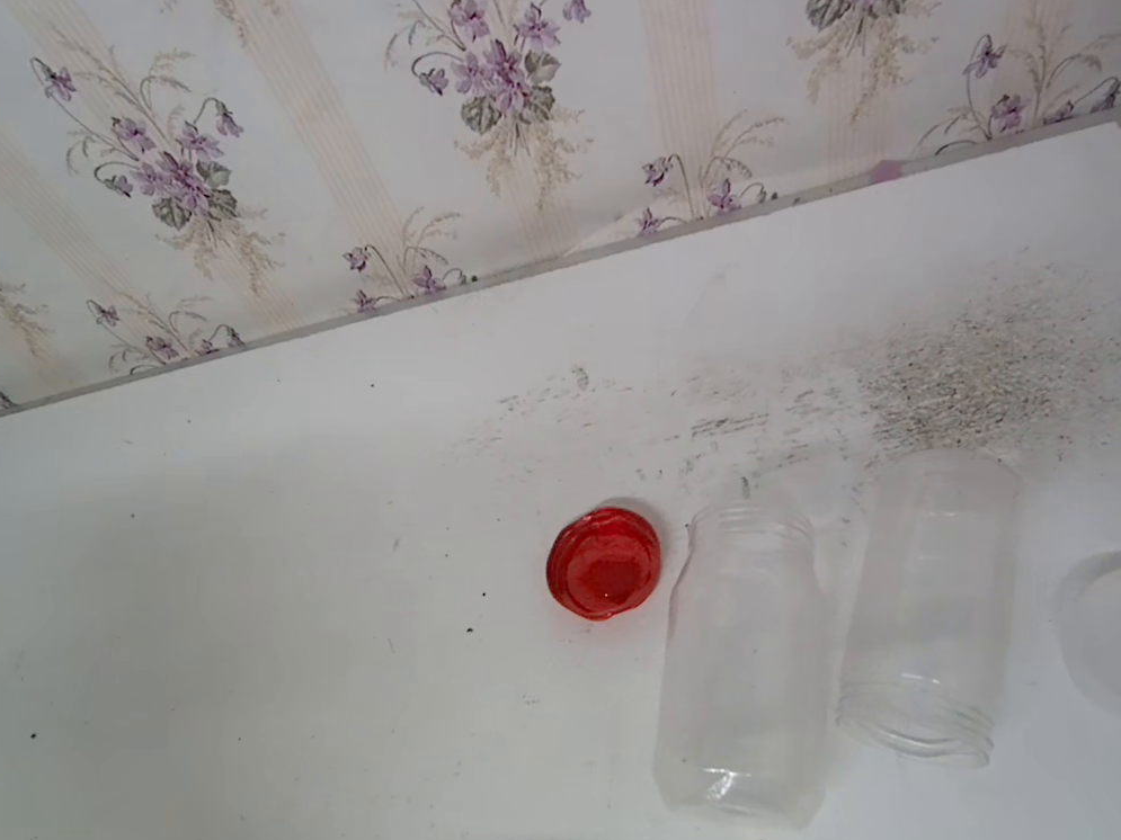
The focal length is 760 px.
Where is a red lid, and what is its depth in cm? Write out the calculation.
Pixel: (604, 561)
Opposite edges: (549, 591), (658, 537)
Size in pixels = sqrt((658 - 549)**2 + (591 - 537)**2) = 122 px
Actual size ~ 6.7 cm
Depth = focal length * actual size / size in pixels = 760 * 6.7 / 122 = 41.7 cm
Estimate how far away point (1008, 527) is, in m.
0.382
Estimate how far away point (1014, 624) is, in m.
0.362
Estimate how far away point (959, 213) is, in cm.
47.3
